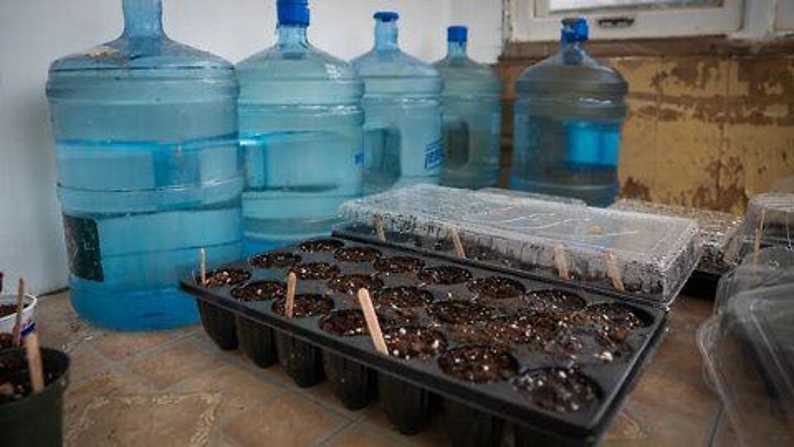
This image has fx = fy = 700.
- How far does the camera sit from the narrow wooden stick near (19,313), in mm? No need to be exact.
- 779 millimeters
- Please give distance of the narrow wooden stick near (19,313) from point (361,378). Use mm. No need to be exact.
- 390 millimeters
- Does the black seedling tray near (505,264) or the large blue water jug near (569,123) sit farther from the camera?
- the large blue water jug
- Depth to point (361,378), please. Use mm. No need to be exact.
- 797 millimeters
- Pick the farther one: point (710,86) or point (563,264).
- point (710,86)
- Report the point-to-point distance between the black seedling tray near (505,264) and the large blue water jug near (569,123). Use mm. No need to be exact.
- 696 millimeters
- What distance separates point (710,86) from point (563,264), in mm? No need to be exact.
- 716 millimeters
